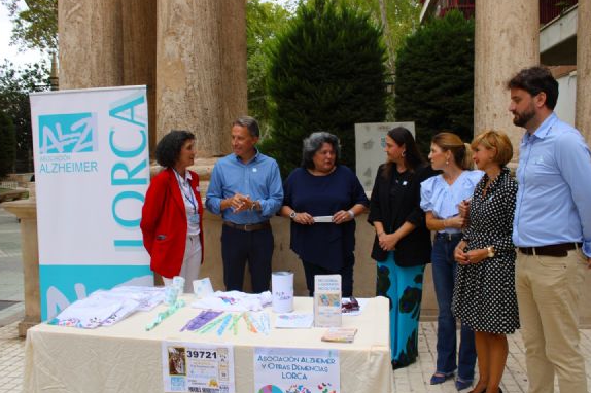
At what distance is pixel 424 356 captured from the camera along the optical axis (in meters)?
5.08

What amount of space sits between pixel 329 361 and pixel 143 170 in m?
2.93

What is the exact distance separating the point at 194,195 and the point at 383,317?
2168 mm

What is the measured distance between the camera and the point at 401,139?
4.42 metres

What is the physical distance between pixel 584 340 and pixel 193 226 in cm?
378

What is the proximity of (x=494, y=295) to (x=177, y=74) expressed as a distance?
12.4ft

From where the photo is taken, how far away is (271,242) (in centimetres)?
499

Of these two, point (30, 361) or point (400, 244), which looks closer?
point (30, 361)

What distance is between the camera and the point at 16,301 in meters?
8.03

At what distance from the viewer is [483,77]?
5.94 metres

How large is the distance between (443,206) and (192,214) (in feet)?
6.48

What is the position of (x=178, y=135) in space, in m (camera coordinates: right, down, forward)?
(-0.91, -0.48, 4.48)

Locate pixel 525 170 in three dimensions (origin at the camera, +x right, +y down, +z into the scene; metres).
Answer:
(1.30, -0.15, 3.23)

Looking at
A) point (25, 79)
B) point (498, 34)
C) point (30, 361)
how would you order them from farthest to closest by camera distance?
1. point (25, 79)
2. point (498, 34)
3. point (30, 361)

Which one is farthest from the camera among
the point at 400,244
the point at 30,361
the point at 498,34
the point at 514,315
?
the point at 498,34

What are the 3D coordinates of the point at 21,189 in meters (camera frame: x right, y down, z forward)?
(-15.74, -0.39, 32.93)

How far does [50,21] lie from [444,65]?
15467mm

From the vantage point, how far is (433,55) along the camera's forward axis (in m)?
13.1

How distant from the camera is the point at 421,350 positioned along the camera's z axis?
5.25 metres

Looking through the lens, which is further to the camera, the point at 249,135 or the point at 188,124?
the point at 188,124

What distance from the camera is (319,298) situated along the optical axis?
2.95m

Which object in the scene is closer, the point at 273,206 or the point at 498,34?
the point at 273,206

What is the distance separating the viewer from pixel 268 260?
4.95 metres
